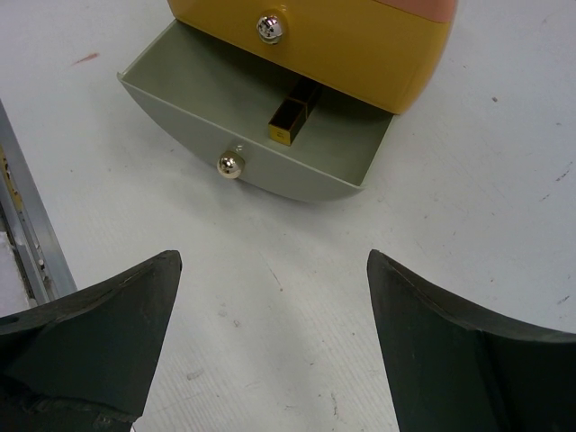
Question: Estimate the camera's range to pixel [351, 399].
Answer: 282 millimetres

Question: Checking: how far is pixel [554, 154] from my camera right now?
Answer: 376 millimetres

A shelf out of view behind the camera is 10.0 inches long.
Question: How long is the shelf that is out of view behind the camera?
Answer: 10.0 inches

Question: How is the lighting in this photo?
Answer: Fairly even, with soft shadows

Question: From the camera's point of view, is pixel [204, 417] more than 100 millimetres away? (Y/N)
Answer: Y

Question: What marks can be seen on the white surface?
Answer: The white surface has scattered dark scuffs and small scratches, plus a reddish smear near the top left.

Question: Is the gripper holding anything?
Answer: No, its two dark fingers are apart with nothing between them.

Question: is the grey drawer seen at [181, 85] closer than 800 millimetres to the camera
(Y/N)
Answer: Y

